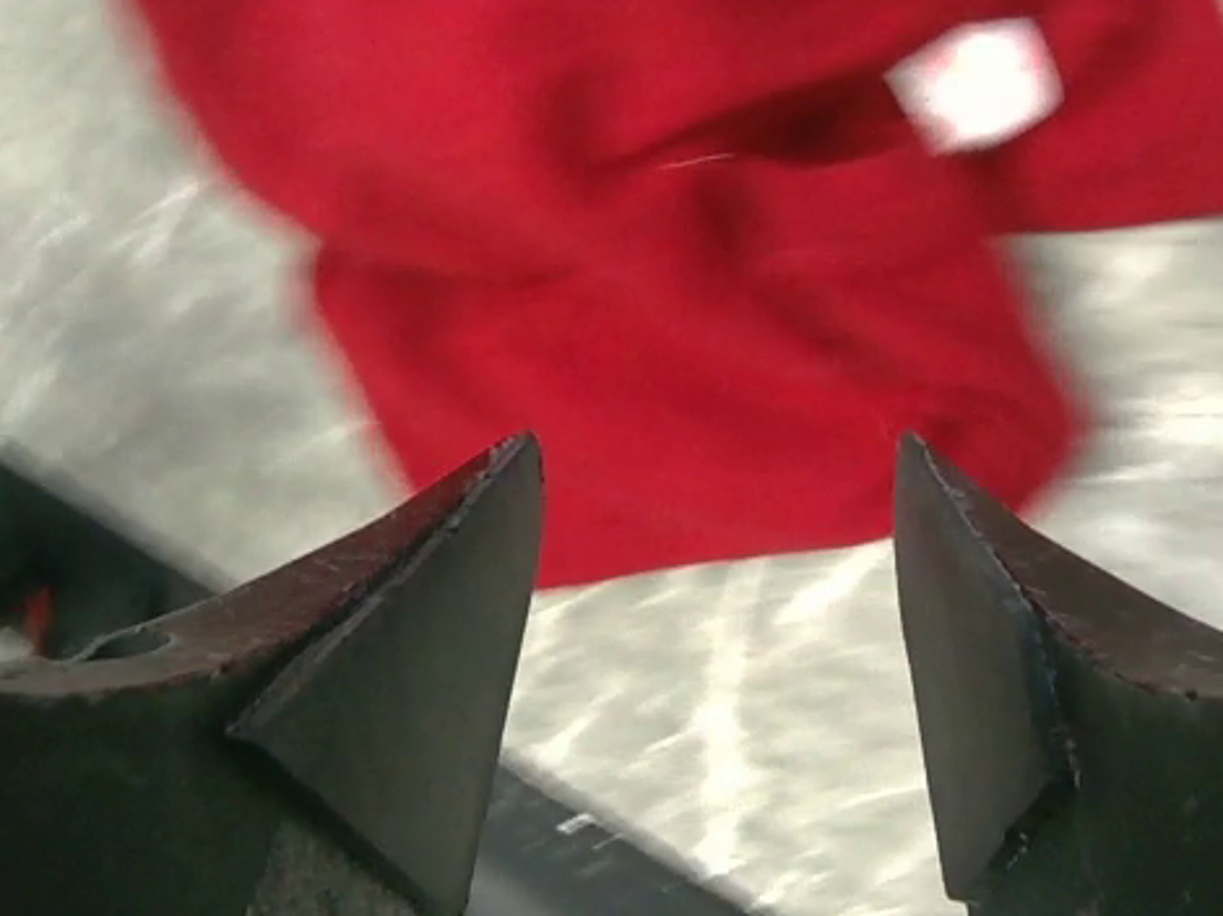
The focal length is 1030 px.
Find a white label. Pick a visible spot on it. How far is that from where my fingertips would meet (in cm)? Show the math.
Where the fingertips would meet: at (712, 463), depth ~ 14.9 cm
White label: at (979, 87), depth ~ 24.3 cm
Ahead = object depth - fingertip depth = 24.3 - 14.9 = 9.4 cm
Right of the fingertips ~ 6.0 cm
Down from the fingertips ~ -7.8 cm
Straight-line distance = sqrt(ahead**2 + right**2 + down**2) = sqrt(9.4**2 + 6.0**2 + (-7.8)**2) = 13.6 cm
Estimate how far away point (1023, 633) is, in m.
0.08
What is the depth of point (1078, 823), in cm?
6.5
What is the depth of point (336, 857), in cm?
7.8
